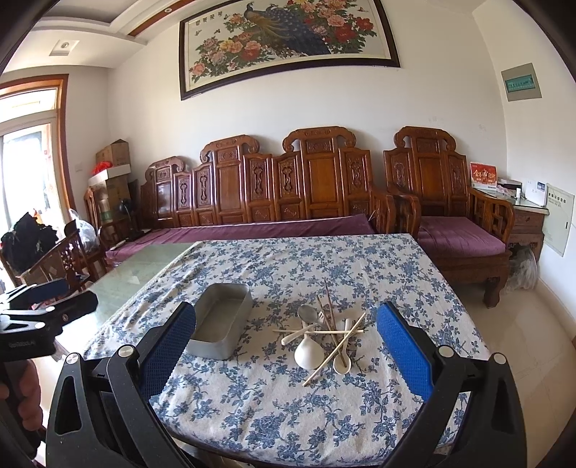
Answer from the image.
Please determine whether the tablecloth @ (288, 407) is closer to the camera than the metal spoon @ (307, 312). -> Yes
